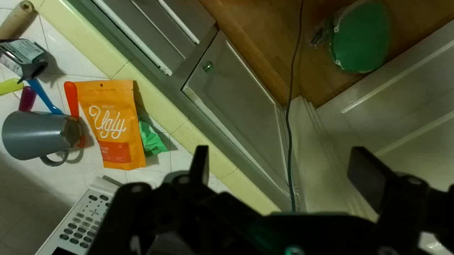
distance from the orange bag at pixel x=106, y=96 to the green packet at pixel x=153, y=145? Answer in cm.
Answer:
roughly 12.8 centimeters
what length is the orange bag
Answer in cm.
Answer:
roughly 17.6 centimeters
Please report the distance between the lens and the orange bag. Answer in cm.
Answer:
roughly 49.2 centimeters
